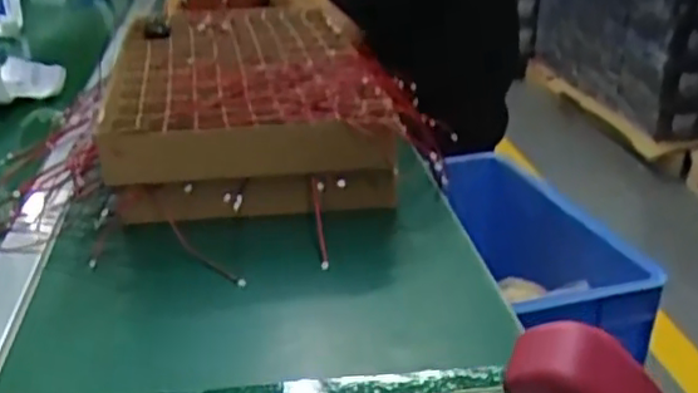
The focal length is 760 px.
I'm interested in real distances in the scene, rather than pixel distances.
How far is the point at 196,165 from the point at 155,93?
128 millimetres

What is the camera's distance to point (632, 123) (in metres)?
2.612

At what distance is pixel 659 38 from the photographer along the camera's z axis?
2.532 meters

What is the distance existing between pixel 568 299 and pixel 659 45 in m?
1.976

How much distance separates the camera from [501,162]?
4.112 feet

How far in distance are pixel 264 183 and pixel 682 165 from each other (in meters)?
2.258

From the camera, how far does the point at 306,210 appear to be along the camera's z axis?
66.1cm

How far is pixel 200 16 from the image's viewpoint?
0.959 meters

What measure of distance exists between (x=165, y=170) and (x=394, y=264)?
0.200m

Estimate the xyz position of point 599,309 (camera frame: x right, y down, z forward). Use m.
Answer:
(0.279, 0.127, 0.869)

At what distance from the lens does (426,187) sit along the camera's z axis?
0.706 metres

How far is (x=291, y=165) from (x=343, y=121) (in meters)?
0.057

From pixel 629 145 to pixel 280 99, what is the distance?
6.923 ft

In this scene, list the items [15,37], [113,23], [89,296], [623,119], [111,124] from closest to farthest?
[89,296]
[111,124]
[15,37]
[113,23]
[623,119]

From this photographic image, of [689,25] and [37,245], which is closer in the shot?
[37,245]

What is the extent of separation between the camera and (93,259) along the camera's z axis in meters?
0.588

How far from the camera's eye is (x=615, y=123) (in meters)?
2.643

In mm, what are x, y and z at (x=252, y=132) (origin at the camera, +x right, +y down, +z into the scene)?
(-78, -52, 611)

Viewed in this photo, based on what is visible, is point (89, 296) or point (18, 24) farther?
point (18, 24)

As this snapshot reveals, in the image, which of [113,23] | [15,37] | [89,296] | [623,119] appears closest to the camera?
[89,296]

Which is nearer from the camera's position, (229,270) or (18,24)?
(229,270)

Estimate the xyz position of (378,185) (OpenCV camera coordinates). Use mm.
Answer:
(25, -10, 664)

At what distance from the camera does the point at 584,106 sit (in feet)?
9.363
